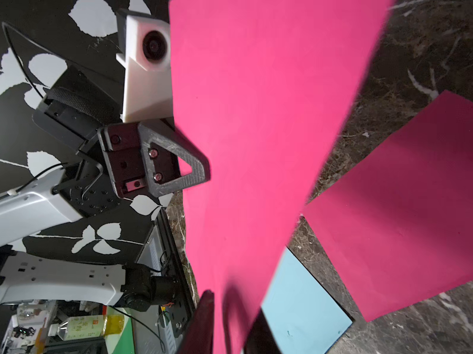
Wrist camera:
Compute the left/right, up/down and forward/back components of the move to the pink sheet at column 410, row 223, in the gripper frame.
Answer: 19.9cm right; 4.5cm down; 11.3cm forward.
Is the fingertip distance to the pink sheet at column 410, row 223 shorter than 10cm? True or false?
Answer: False.
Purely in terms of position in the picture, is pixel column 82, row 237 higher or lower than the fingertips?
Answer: Higher.
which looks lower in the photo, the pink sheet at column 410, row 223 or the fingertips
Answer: The fingertips.
